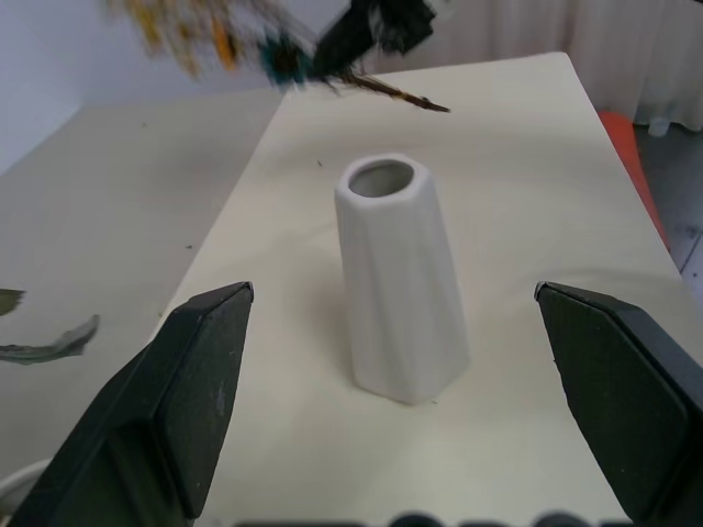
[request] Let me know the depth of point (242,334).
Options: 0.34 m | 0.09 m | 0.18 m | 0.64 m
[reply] 0.09 m
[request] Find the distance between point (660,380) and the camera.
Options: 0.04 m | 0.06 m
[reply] 0.06 m
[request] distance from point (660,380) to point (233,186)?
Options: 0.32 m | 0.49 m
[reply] 0.49 m
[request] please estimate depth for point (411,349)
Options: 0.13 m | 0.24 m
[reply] 0.24 m
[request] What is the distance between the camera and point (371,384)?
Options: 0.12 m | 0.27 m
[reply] 0.27 m
